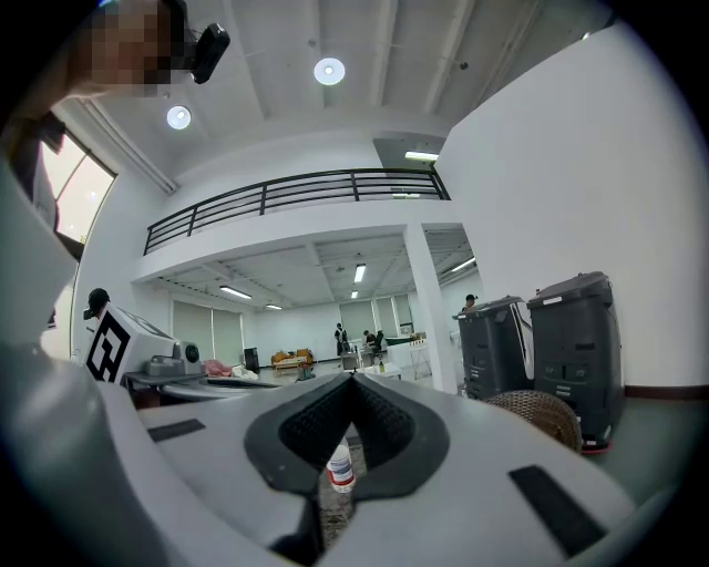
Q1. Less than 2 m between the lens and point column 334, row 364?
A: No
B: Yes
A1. A

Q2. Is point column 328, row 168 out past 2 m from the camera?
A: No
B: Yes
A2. B

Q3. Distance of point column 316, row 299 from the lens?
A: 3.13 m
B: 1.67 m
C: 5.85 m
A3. C

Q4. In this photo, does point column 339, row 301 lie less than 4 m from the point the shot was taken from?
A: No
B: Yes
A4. A

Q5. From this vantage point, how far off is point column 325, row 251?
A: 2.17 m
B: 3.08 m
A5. B

